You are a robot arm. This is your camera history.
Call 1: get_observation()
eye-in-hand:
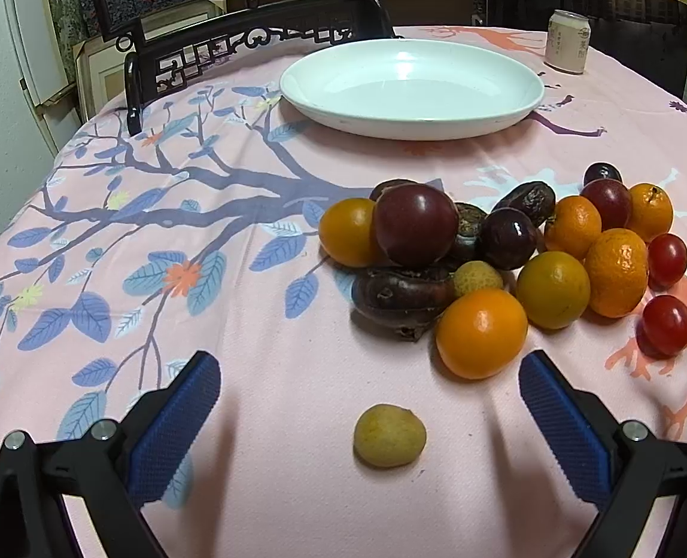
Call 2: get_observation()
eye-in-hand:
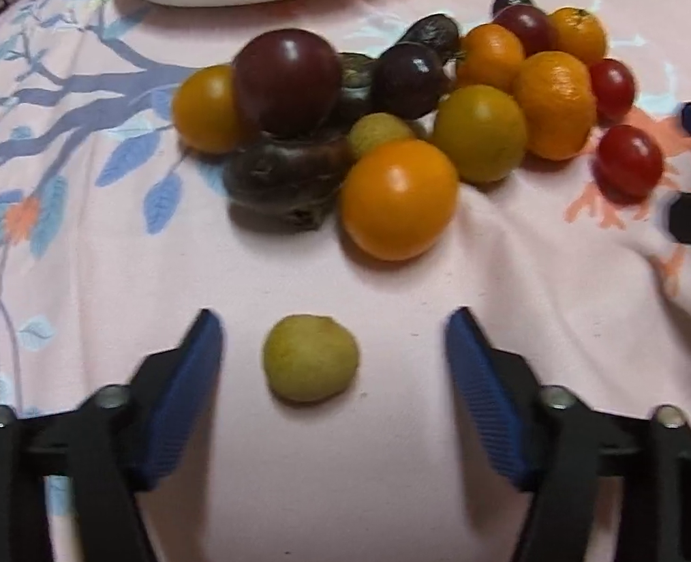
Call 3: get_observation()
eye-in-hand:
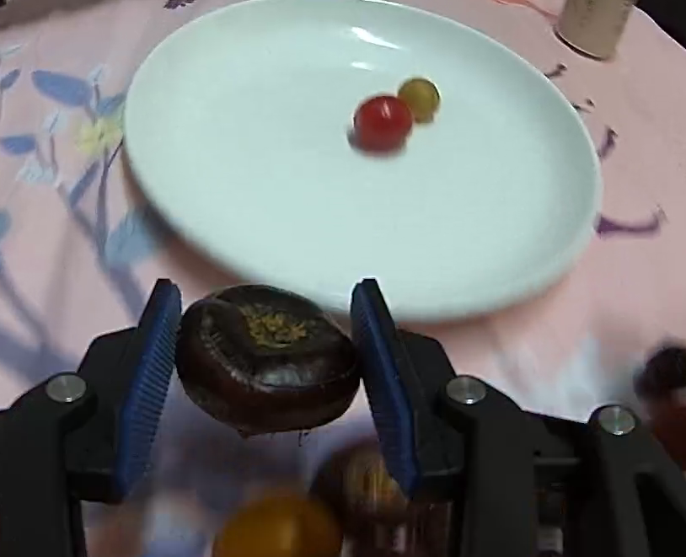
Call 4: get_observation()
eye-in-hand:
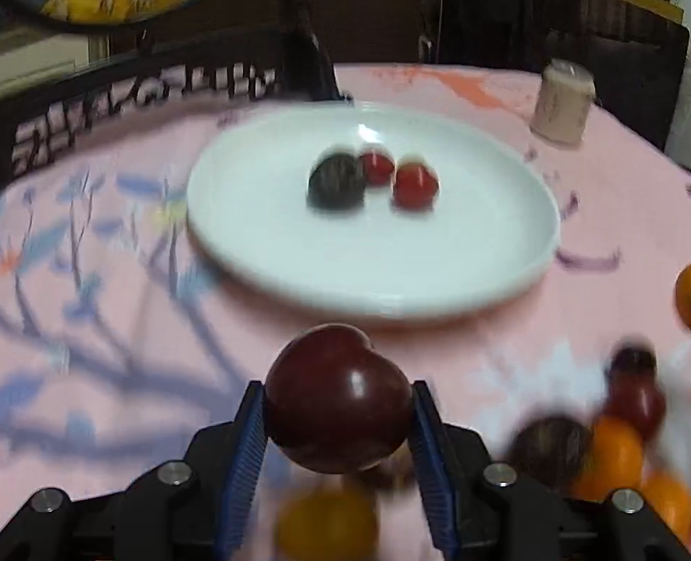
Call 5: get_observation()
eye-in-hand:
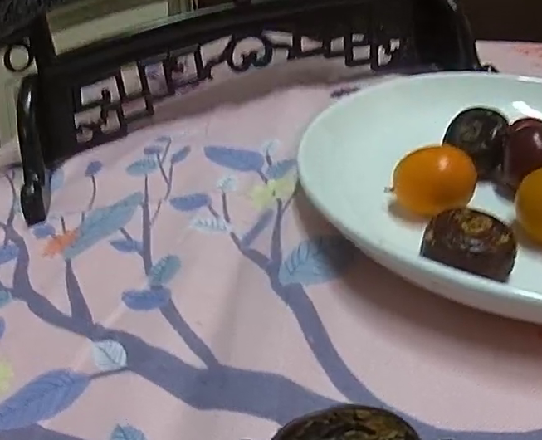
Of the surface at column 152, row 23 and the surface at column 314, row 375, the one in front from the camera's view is the surface at column 314, row 375.
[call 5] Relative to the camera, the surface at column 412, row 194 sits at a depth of 23.5 centimetres.
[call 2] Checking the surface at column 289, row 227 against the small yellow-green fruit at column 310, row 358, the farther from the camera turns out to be the surface at column 289, row 227.
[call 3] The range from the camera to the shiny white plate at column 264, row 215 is 24.0 centimetres.
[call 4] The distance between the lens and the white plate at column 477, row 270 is 27.0 centimetres.
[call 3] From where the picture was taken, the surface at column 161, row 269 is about 21.5 centimetres away.
